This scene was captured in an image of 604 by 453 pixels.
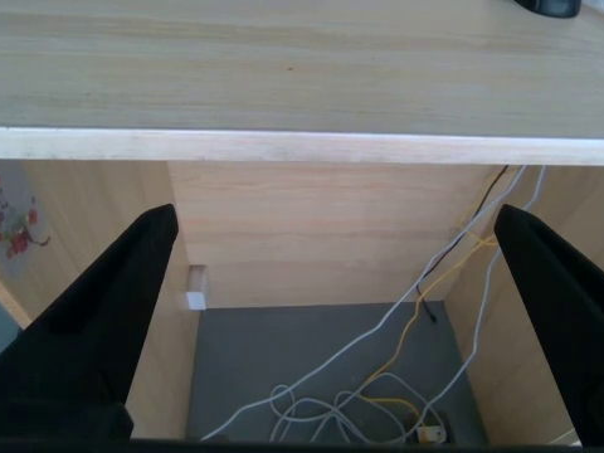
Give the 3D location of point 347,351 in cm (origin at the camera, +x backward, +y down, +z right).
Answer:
(-115.2, 35.3, 12.8)

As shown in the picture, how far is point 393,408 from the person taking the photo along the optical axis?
1066 mm

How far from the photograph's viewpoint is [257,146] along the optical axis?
22.7cm

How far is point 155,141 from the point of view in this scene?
0.224 meters

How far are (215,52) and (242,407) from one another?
0.967 meters

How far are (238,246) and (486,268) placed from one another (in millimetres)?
624

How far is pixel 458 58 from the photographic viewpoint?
28.8cm

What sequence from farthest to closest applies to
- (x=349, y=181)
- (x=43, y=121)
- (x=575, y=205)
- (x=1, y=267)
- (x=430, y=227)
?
(x=430, y=227), (x=349, y=181), (x=575, y=205), (x=1, y=267), (x=43, y=121)

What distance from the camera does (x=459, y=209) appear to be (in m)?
1.001

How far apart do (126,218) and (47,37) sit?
34.2cm

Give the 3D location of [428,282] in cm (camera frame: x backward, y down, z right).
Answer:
(-118.4, 16.3, 36.3)

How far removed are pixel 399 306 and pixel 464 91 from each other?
1.057m

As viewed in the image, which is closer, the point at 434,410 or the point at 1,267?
the point at 1,267

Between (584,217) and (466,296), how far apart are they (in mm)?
451

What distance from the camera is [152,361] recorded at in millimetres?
730

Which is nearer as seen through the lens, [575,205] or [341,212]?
[575,205]

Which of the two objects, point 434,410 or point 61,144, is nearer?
point 61,144

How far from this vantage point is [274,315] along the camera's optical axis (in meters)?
1.212

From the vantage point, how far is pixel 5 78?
9.69 inches

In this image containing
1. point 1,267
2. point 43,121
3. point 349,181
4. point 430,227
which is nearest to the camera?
point 43,121

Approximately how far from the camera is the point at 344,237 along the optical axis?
1.039 metres

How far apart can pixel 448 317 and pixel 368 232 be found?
42.9cm

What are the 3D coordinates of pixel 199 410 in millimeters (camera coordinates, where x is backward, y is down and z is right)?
(-1034, 465, -258)
